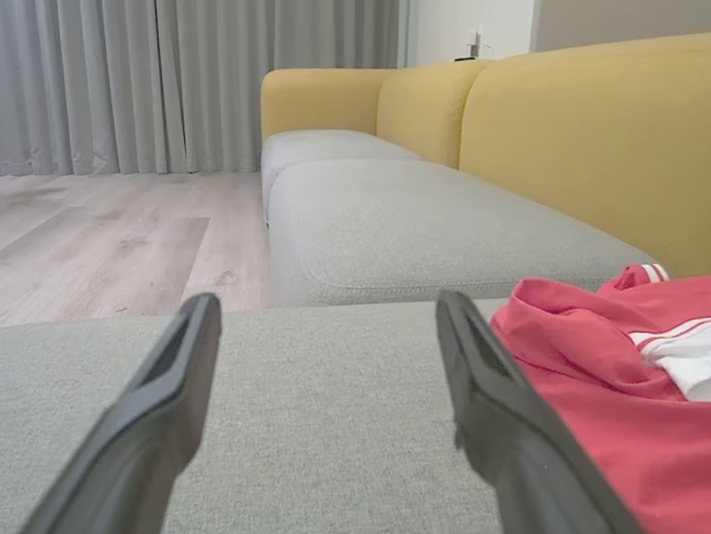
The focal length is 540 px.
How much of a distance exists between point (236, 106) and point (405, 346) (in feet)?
11.903

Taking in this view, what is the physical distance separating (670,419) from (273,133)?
9.515 ft

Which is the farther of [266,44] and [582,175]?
[266,44]

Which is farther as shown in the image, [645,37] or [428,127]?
[428,127]

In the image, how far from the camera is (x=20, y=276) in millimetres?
1683

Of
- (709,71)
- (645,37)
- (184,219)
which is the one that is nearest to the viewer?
(709,71)

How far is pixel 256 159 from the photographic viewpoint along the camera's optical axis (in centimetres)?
386.7

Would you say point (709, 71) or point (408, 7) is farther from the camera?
point (408, 7)

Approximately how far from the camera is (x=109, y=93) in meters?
3.559

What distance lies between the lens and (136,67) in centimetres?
354.7

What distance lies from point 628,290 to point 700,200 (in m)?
0.530

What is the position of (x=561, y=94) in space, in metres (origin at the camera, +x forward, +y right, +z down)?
(1.201, 0.449, -0.376)

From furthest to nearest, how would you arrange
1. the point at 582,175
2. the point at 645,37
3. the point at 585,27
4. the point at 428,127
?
1. the point at 428,127
2. the point at 585,27
3. the point at 645,37
4. the point at 582,175

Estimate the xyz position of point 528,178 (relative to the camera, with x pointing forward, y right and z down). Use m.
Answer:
(1.332, 0.417, -0.215)

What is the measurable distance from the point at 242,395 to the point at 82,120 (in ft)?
12.582

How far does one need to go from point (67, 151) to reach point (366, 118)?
2.151 meters

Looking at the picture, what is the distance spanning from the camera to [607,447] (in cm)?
27.6

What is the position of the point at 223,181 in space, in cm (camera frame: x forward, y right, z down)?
(339.3, -84.0, -54.3)

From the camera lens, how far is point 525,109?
1371 millimetres

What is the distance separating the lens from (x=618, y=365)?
299 millimetres

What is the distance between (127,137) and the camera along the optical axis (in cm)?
365.5

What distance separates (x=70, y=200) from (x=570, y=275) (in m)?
2.756

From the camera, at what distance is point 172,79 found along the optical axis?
3609 millimetres
